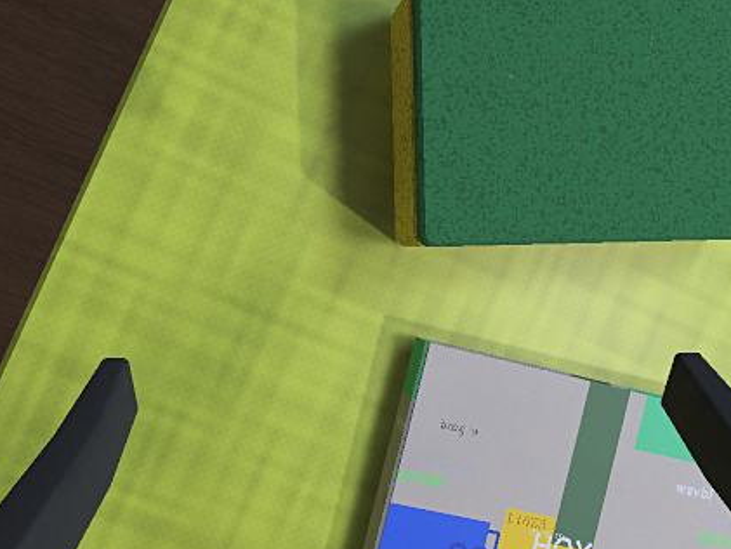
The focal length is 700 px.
Give the depth of the sponge at (591, 110) relative to the camera. Give it in meters. Round it. 0.18m.
Between the surface at (558, 487) and the surface at (6, 315), which is nearer the lens? The surface at (558, 487).
farther from camera: the surface at (35, 59) or the surface at (216, 304)? The surface at (35, 59).
Distance of the surface at (35, 59) relative to the surface at (157, 132) in meters? Round it. 1.00m.
Judging from the image, how far is the sponge at (591, 110) from the surface at (6, 315) in meters? Round it. 1.07m.
In this picture, how far from the camera is the surface at (157, 132) in meters? Round it. 0.19m.
How far does the surface at (558, 487) sit from the surface at (216, 304) in meters? Round it. 0.11m.
